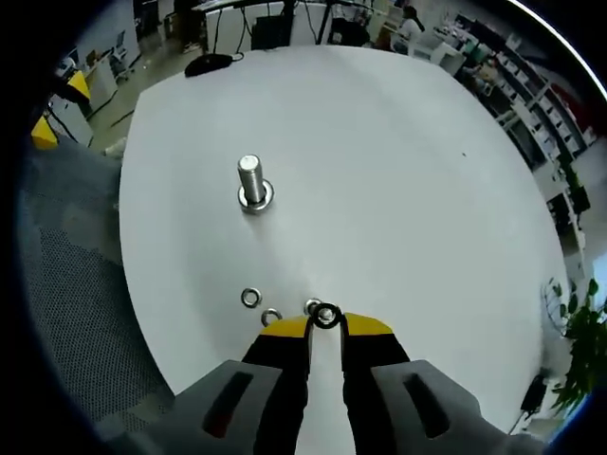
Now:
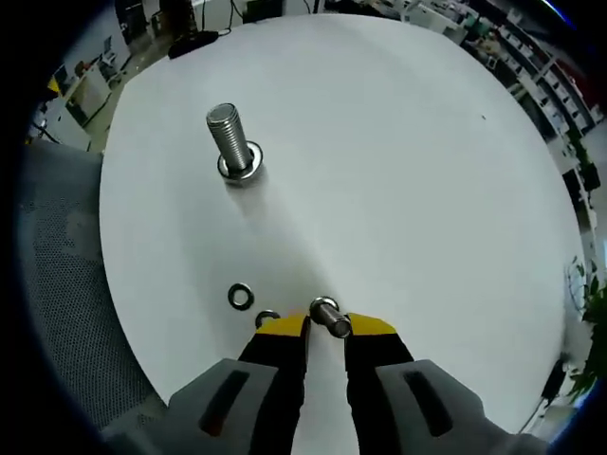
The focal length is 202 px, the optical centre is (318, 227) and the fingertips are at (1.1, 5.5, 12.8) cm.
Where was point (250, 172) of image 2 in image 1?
[263, 204]
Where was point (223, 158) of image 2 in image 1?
[243, 191]
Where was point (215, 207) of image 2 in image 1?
[231, 228]
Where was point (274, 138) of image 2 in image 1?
[280, 163]
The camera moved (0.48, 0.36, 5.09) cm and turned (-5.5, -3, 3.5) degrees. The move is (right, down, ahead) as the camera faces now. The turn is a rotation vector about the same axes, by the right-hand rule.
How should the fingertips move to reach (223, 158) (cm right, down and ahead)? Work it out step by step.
Same point in image 1: (243, 191)
Lens distortion: too large to triangulate
Depth by eye ≈ 13.7 cm
Right of the camera ≈ -7.4 cm
Down from the camera ≈ -5.4 cm
From the fingertips = (right, down, depth) − fingertips = (-7.4, -5.4, 13.7) − (1.1, 5.5, 12.8) = (-8.5, -10.9, 0.9) cm
Between the fingers? no
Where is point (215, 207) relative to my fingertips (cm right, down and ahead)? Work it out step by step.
Same point in image 1: (231, 228)
Lens distortion: too large to triangulate
Depth by eye ≈ 14.1 cm
Right of the camera ≈ -8.0 cm
Down from the camera ≈ -1.6 cm
From the fingertips = (right, down, depth) − fingertips = (-8.0, -1.6, 14.1) − (1.1, 5.5, 12.8) = (-9.1, -7.1, 1.3) cm
Between the fingers? no
